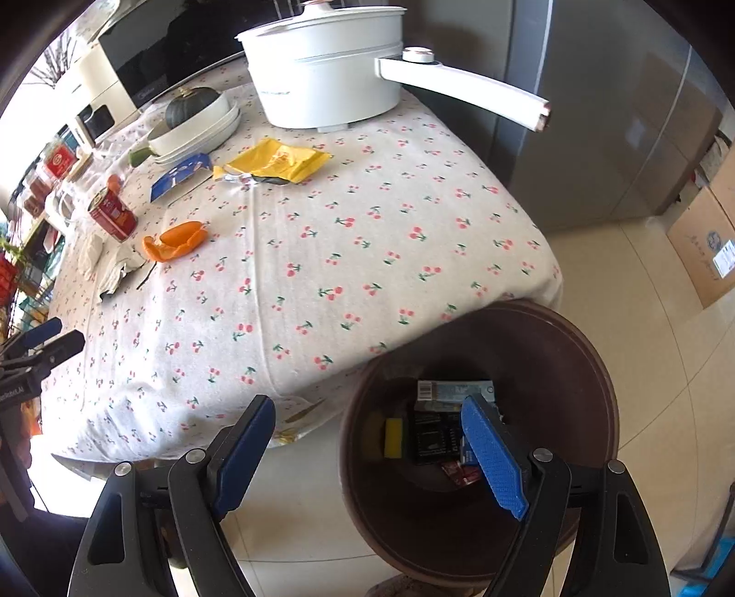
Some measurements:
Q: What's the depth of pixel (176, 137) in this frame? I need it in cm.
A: Maybe 28.3 centimetres.
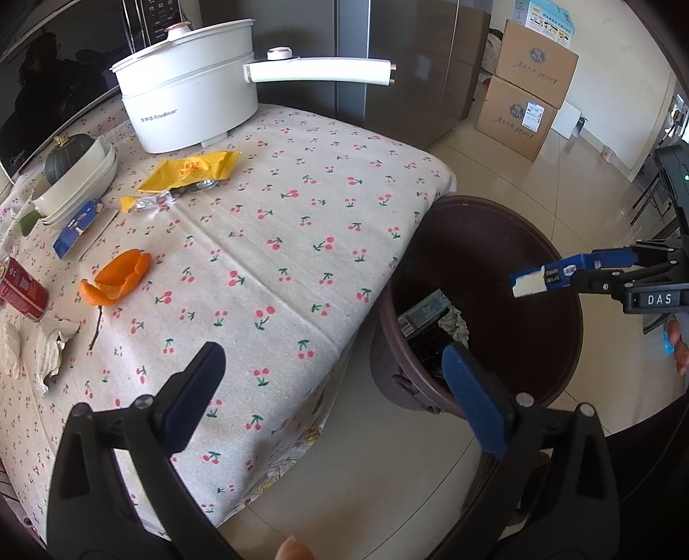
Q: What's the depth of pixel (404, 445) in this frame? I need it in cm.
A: Maybe 39.0 centimetres.
